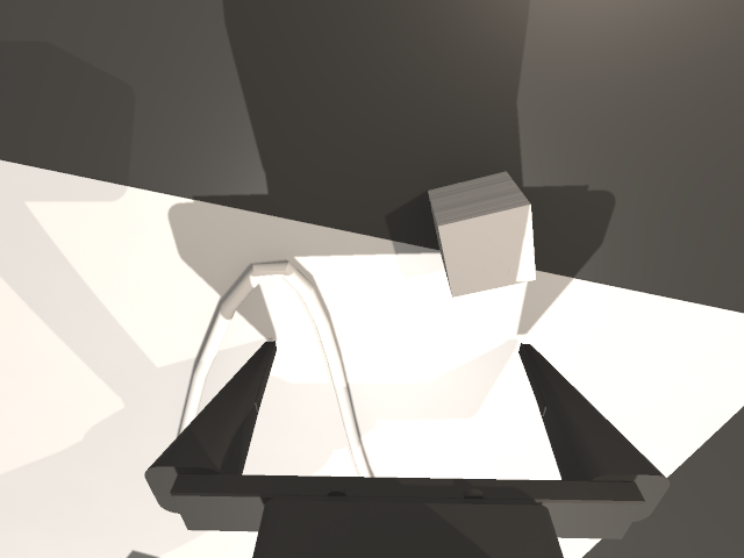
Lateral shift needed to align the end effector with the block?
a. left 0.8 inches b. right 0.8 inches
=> b. right 0.8 inches
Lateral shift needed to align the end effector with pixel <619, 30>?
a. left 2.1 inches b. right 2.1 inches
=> b. right 2.1 inches
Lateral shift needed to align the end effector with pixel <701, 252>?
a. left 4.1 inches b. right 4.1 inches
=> b. right 4.1 inches
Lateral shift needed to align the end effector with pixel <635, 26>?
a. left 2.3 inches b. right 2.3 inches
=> b. right 2.3 inches
